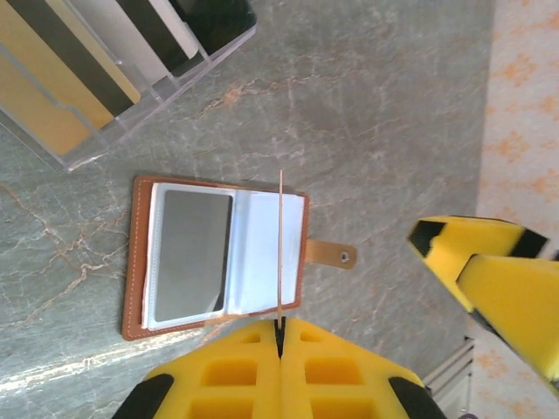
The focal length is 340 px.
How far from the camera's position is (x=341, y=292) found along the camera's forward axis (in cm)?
37.0

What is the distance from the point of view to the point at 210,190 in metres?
0.24

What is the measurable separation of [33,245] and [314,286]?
23.6 cm

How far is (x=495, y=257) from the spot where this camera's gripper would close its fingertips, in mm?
88

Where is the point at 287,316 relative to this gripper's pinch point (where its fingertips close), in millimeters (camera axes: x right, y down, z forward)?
(10, 63, 223)

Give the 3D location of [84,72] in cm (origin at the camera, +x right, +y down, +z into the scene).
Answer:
(-8.7, -6.3, 15.5)

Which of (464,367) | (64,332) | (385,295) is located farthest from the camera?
(464,367)

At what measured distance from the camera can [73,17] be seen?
0.484ft

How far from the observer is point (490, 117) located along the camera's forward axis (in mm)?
662

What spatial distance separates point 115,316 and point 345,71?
0.965 feet

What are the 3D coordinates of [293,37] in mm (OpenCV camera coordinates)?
(16, -146, 290)

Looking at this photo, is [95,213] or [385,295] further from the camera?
[385,295]

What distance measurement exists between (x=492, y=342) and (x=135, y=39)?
0.79m

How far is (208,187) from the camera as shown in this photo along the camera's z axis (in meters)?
0.24

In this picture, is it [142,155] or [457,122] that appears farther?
[457,122]

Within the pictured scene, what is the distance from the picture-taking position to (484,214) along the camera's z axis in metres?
0.67

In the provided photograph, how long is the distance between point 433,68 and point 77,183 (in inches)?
18.36

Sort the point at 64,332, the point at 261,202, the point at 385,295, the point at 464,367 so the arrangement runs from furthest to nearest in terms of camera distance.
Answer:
the point at 464,367 > the point at 385,295 > the point at 261,202 > the point at 64,332

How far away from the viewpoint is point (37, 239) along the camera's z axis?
181 mm

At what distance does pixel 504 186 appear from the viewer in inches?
25.43

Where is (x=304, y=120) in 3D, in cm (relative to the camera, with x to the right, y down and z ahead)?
(2.6, -8.0, 30.8)

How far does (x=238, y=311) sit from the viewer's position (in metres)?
0.27

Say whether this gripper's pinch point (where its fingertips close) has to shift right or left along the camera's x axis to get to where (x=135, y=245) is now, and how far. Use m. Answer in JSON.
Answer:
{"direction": "left", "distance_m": 0.087}

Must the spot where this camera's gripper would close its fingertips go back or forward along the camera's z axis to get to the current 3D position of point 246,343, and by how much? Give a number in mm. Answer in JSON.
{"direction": "back", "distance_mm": 17}

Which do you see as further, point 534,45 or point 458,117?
point 534,45

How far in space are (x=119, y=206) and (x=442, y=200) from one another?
0.48m

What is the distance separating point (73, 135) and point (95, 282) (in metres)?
0.09
